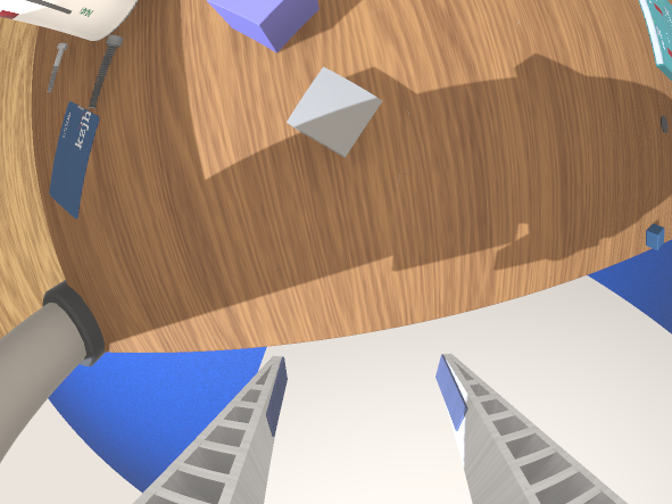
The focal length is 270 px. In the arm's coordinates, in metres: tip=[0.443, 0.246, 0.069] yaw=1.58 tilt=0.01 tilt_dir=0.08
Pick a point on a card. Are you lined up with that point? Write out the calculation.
Card: at (73, 157)
Going straight down, the gripper lands at: (356, 293)
Gap right in the picture ≈ -0.220 m
Gap up in the picture ≈ 0.105 m
Picture right, in the arm's axes = (cos(yaw), sin(yaw)) = (cos(1.58), sin(1.58)) = (-0.009, 1.000)
Picture up, in the arm's axes = (-sin(yaw), cos(yaw)) = (-1.000, -0.009)
Move = gap right * picture right + gap up * picture up = -0.220 * (-0.009, 1.000) + 0.105 * (-1.000, -0.009) = (-0.103, -0.221) m
Target = tip + move = (0.443, 0.246) + (-0.103, -0.221) = (0.340, 0.025) m
Length of the move = sqrt((-0.103)^2 + (-0.221)^2) = 0.244 m
Lined up (within 0.02 m)? 0.244 >= 0.02, so no
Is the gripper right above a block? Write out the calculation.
Block: at (333, 112)
Going straight down, the gripper lands at: (356, 293)
Gap right in the picture ≈ -0.012 m
Gap up in the picture ≈ 0.098 m
Picture right, in the arm's axes = (cos(yaw), sin(yaw)) = (cos(1.58), sin(1.58)) = (-0.009, 1.000)
Picture up, in the arm's axes = (-sin(yaw), cos(yaw)) = (-1.000, -0.009)
Move = gap right * picture right + gap up * picture up = -0.012 * (-0.009, 1.000) + 0.098 * (-1.000, -0.009) = (-0.098, -0.013) m
Target = tip + move = (0.443, 0.246) + (-0.098, -0.013) = (0.345, 0.233) m
Length of the move = sqrt((-0.098)^2 + (-0.013)^2) = 0.099 m
Lined up (within 0.02 m)? 0.099 >= 0.02, so no
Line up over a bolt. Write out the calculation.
Bolt: at (105, 67)
Going straight down, the gripper lands at: (356, 293)
Gap right in the picture ≈ -0.172 m
Gap up in the picture ≈ 0.163 m
Picture right, in the arm's axes = (cos(yaw), sin(yaw)) = (cos(1.58), sin(1.58)) = (-0.009, 1.000)
Picture up, in the arm's axes = (-sin(yaw), cos(yaw)) = (-1.000, -0.009)
Move = gap right * picture right + gap up * picture up = -0.172 * (-0.009, 1.000) + 0.163 * (-1.000, -0.009) = (-0.161, -0.173) m
Target = tip + move = (0.443, 0.246) + (-0.161, -0.173) = (0.282, 0.073) m
Length of the move = sqrt((-0.161)^2 + (-0.173)^2) = 0.236 m
Already lined up (within 0.02 m)? 0.236 >= 0.02, so no
